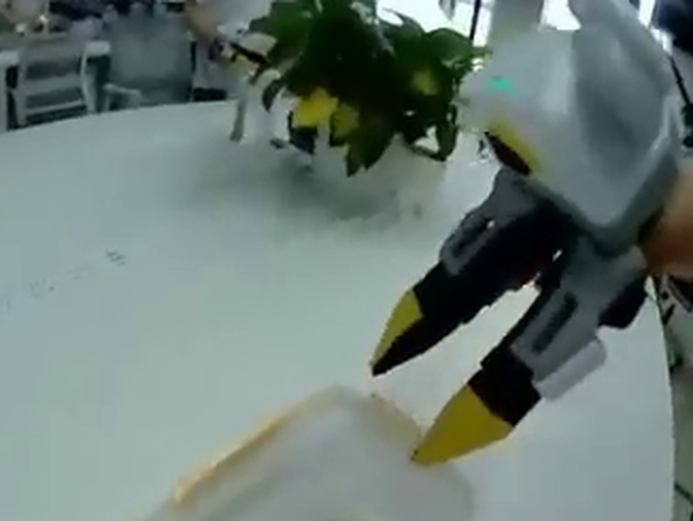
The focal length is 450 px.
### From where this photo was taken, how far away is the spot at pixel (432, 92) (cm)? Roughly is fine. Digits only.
53

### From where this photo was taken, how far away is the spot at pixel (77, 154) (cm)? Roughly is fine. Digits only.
64

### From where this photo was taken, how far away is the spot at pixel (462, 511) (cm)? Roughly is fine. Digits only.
26

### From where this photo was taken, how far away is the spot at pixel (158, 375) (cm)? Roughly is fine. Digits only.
29

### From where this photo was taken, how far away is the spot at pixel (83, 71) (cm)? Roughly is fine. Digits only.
234

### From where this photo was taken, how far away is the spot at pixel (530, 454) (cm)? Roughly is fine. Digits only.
33

